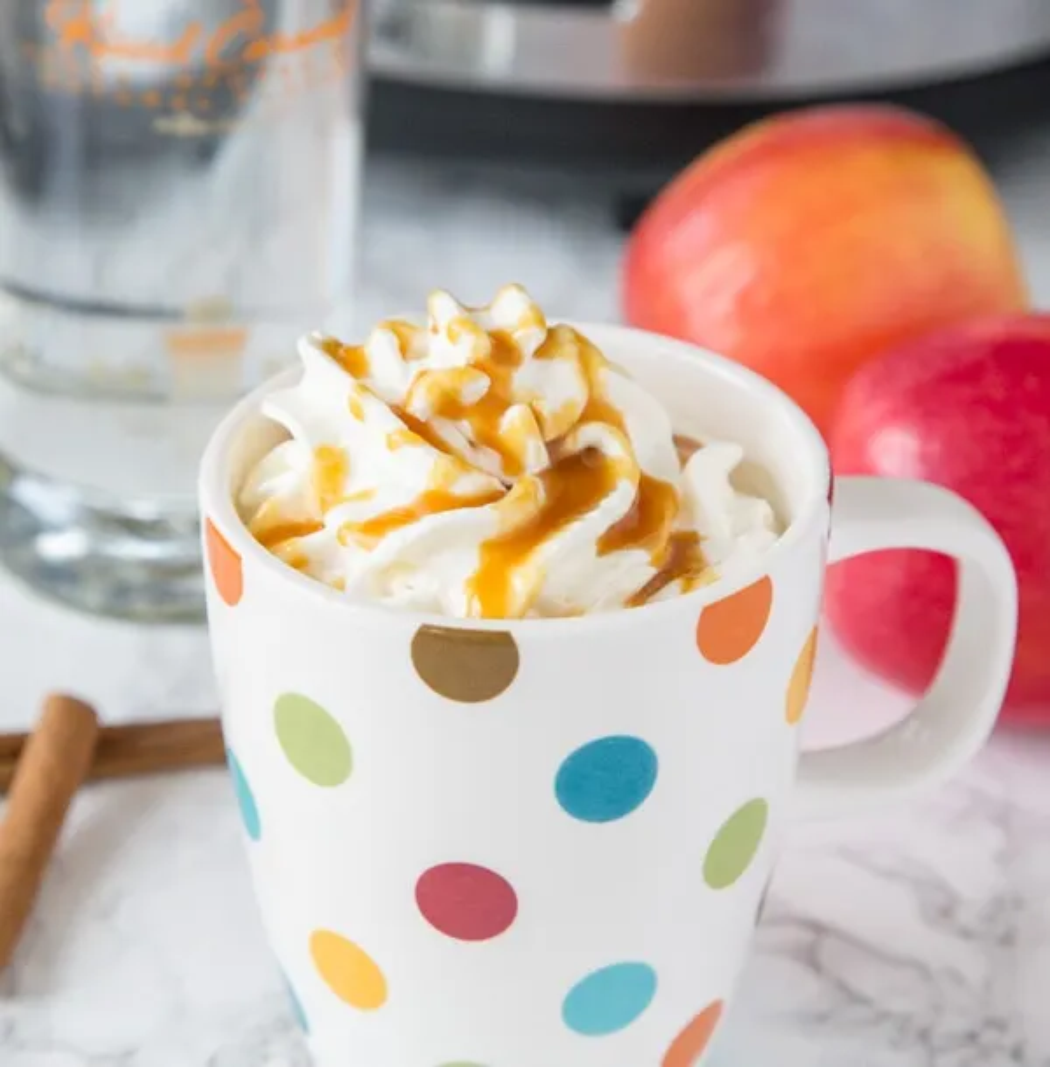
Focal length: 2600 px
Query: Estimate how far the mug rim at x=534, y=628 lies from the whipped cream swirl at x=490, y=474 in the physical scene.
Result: 4.2 cm
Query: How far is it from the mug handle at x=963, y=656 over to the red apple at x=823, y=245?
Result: 16.4 cm
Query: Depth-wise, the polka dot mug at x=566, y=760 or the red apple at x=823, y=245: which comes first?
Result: the polka dot mug
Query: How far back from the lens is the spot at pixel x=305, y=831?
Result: 35.4 cm
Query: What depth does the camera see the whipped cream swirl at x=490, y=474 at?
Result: 36.3 cm
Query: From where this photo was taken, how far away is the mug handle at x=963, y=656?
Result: 39.6 cm
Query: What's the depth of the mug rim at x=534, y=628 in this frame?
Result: 32.7 cm
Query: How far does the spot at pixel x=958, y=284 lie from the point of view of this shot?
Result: 53.8 cm
